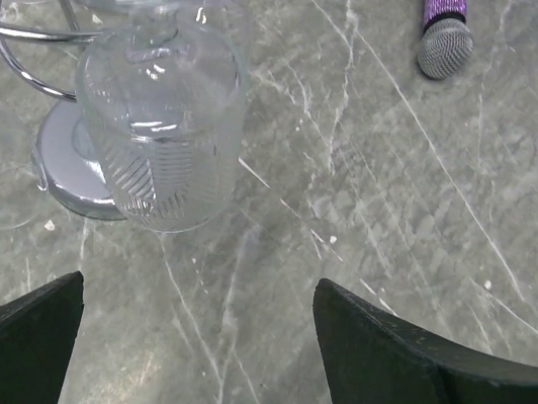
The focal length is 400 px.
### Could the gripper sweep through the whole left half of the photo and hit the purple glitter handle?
no

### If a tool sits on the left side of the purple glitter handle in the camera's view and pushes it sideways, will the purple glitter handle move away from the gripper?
yes

